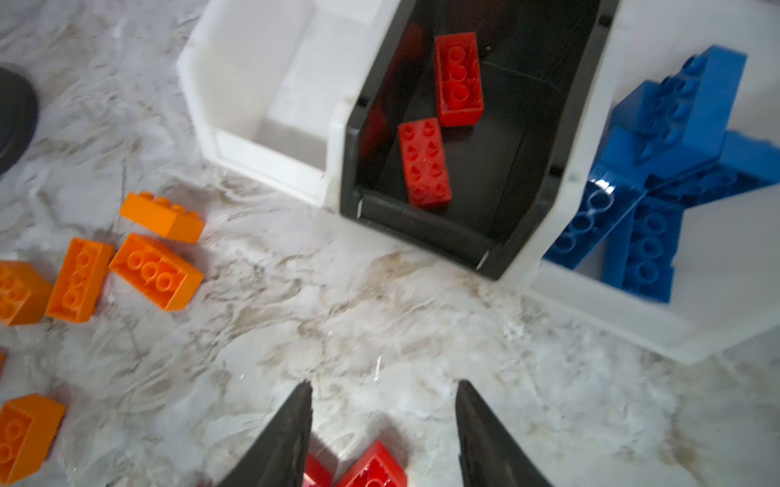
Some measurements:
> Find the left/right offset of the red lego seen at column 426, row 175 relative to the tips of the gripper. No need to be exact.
Right: 0.03 m
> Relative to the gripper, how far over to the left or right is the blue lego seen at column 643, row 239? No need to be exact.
Right: 0.18 m
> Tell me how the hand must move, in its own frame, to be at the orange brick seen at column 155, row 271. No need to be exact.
Left: 0.18 m; down: 0.03 m; forward: 0.13 m
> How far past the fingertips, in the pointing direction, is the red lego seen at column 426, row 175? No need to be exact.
Approx. 0.14 m
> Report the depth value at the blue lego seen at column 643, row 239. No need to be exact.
Approx. 0.18 m
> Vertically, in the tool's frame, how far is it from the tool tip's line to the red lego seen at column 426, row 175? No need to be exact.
Up: 0.04 m
